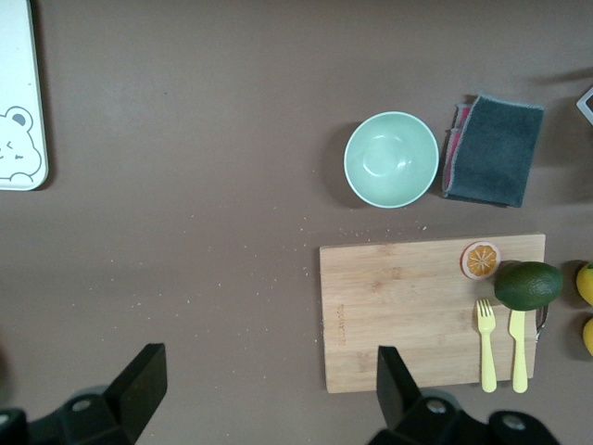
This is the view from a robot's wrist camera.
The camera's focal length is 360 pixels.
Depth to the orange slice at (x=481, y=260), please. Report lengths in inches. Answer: Its depth is about 20.3 inches.
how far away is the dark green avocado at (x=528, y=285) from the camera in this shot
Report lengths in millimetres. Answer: 469 millimetres from the camera.
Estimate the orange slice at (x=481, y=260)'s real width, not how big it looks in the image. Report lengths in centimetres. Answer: Best guess: 6.1 centimetres.
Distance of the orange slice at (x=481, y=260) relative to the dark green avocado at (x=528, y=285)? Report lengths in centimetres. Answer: Roughly 6.7 centimetres.
